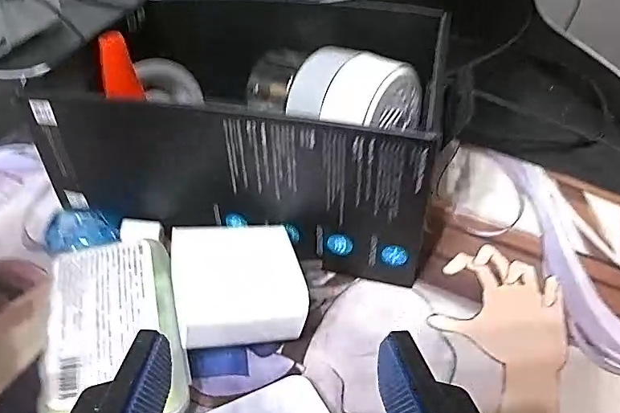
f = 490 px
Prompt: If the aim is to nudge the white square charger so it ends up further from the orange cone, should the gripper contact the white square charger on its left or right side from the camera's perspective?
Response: left

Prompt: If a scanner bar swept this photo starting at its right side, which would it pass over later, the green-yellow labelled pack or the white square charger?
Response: the green-yellow labelled pack

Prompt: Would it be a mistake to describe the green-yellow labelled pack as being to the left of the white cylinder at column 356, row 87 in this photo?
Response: no

